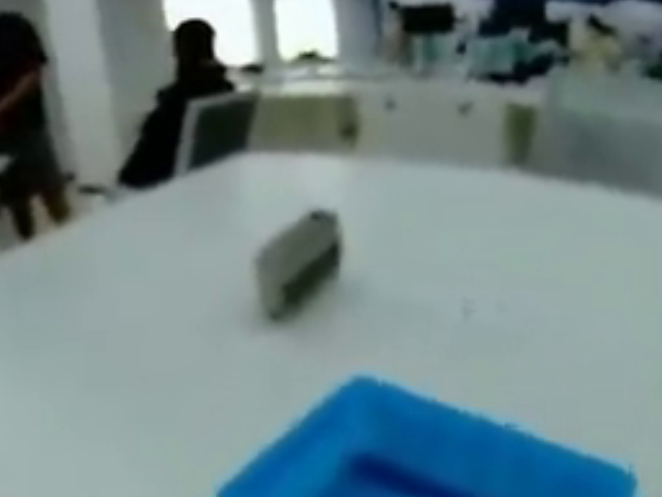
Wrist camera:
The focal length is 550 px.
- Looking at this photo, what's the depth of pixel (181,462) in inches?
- The distance between the lens and pixel (181,462) is 12.4 inches.
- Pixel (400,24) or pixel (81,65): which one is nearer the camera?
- Of pixel (400,24) and pixel (81,65), the camera is closer to pixel (81,65).
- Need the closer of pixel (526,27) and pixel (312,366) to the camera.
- For pixel (526,27) versus pixel (312,366), closer to the camera is pixel (312,366).
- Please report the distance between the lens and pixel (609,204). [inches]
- Along the camera's viewing axis, pixel (609,204) is 32.0 inches out.
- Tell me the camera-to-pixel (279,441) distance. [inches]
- The depth of pixel (279,441) is 10.2 inches.
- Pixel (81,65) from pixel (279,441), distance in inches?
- The Euclidean distance from pixel (81,65) to pixel (279,441) measures 154.3 inches.
